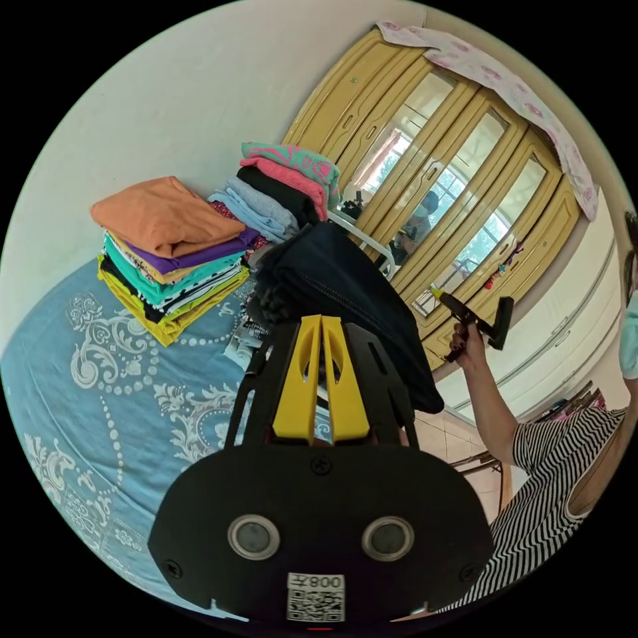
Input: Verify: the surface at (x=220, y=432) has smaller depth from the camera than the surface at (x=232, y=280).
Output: yes
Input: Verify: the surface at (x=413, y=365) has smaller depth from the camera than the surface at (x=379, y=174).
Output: yes
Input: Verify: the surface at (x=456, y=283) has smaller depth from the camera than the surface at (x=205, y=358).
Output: no
